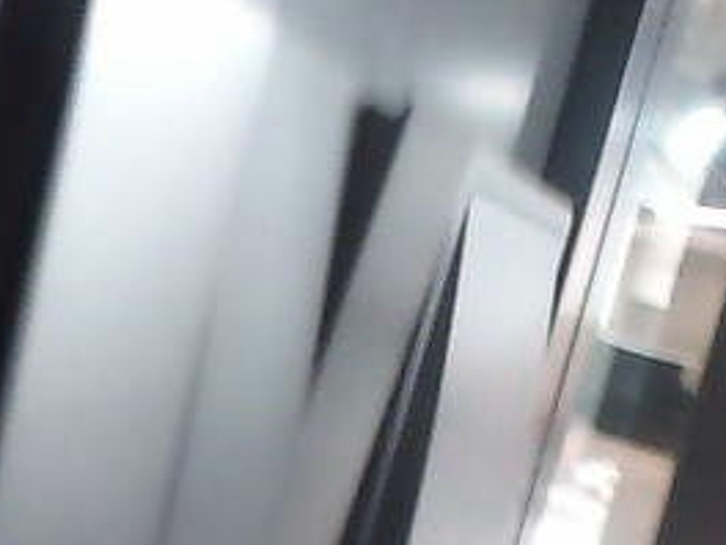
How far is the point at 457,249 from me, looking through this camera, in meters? roughly 0.21 meters
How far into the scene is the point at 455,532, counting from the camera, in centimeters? roughly 24 centimeters
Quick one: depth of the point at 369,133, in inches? roughly 7 inches
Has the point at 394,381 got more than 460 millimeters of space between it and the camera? no
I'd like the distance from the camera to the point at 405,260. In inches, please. roughly 7 inches
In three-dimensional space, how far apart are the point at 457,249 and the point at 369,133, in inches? roughly 2 inches
